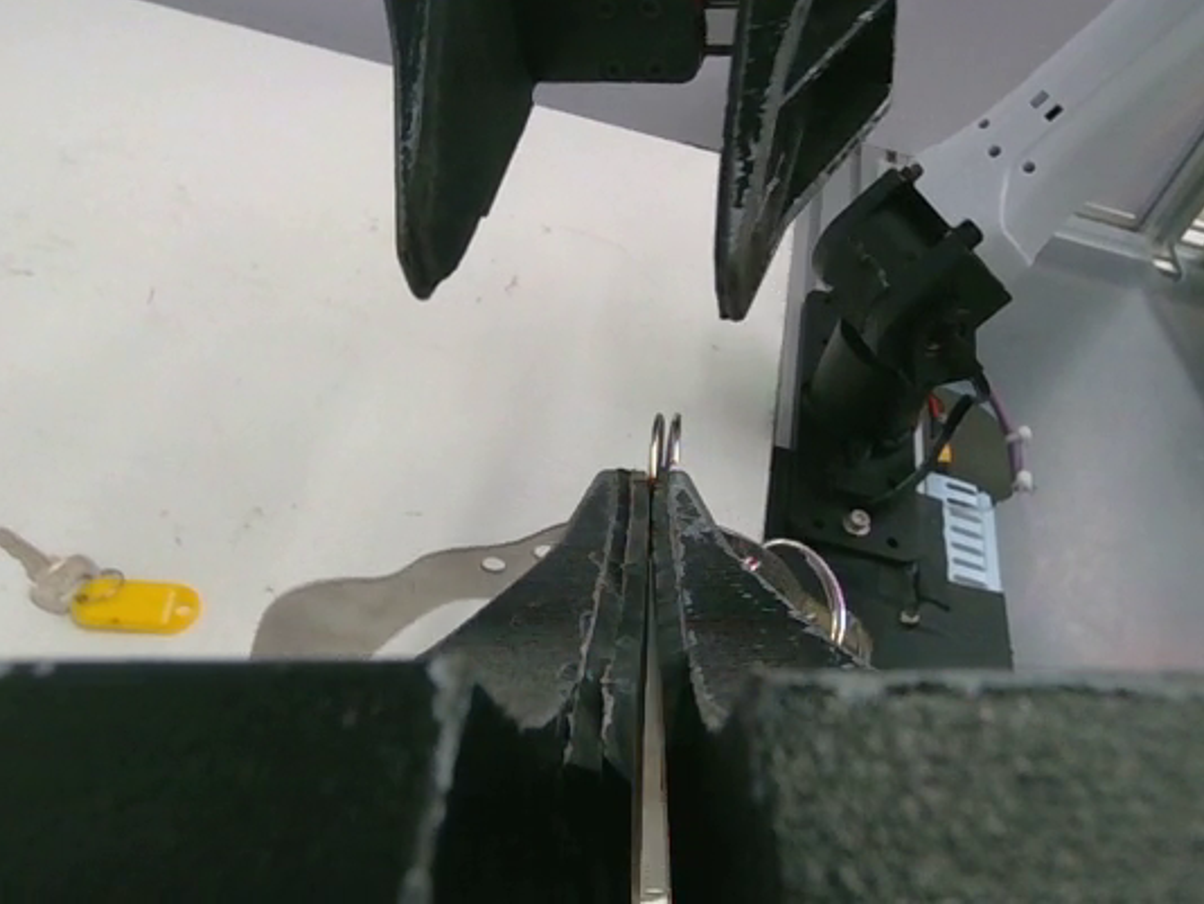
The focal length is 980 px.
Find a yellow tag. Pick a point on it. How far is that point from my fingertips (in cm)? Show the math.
Where the fingertips would meet: pixel (650, 494), depth ≈ 14.9 cm
Yellow tag: pixel (120, 605), depth ≈ 39.9 cm
Ahead = object depth - fingertip depth = 39.9 - 14.9 = 25.0 cm
Right of the fingertips ≈ -22.1 cm
Down from the fingertips ≈ 7.7 cm
Distance = sqrt(ahead^2 + right^2 + down^2) = sqrt(25.0^2 + (-22.1)^2 + 7.7^2) = 34.2 cm
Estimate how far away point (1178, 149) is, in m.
0.740
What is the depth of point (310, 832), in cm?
3.0
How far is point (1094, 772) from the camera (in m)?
0.031
